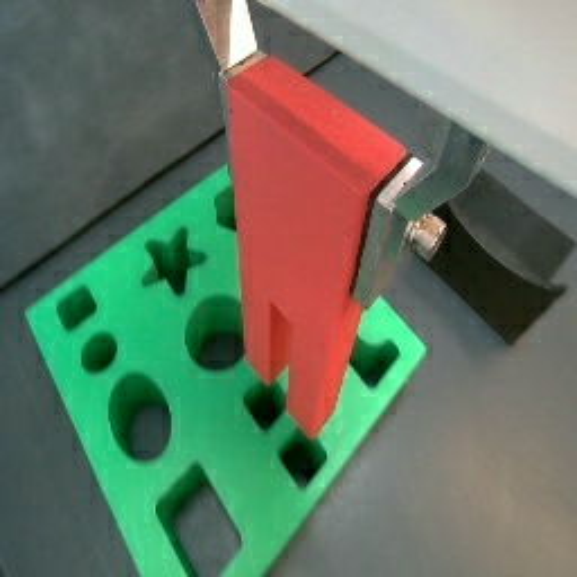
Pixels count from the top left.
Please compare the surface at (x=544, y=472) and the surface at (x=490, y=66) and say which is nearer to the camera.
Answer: The nearer one is the surface at (x=490, y=66).
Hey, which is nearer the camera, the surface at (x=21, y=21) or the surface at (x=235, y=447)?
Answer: The closer one is the surface at (x=235, y=447).
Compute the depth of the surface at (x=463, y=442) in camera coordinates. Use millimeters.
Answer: Its depth is about 304 millimetres.
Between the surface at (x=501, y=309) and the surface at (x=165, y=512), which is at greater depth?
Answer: I think the surface at (x=501, y=309).
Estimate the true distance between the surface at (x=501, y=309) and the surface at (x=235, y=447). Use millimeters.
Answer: It's about 269 millimetres.
